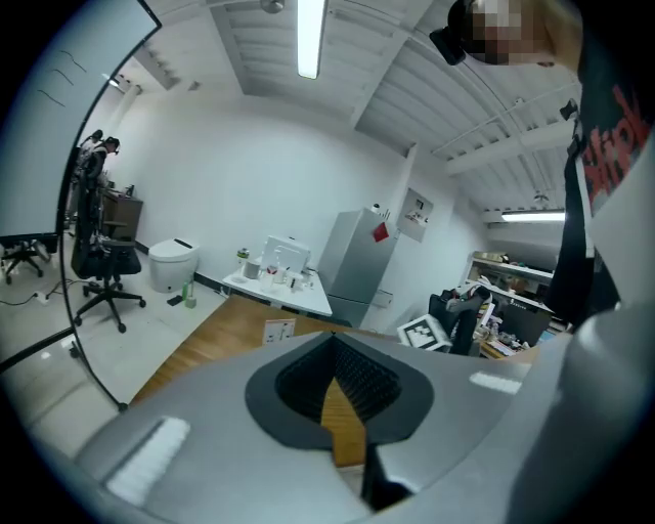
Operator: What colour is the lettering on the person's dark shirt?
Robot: Red
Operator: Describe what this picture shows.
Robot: A wide fisheye view from a gripper shows a white-walled room with a fridge, a white table, a toilet, office chairs, shelves and a person standing at the right.
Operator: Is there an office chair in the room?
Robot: Yes, there is a black office chair on the left side.
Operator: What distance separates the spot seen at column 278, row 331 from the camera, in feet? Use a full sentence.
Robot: The spot seen at column 278, row 331 has a depth from the camera of 1.3 feet.
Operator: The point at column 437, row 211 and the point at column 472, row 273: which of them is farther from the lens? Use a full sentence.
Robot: Of the point at column 437, row 211 and the point at column 472, row 273, the more distant from the viewpoint is the point at column 472, row 273.
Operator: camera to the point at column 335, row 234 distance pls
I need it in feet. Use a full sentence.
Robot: The point at column 335, row 234 lies at roughly 5.6 feet from the camera.
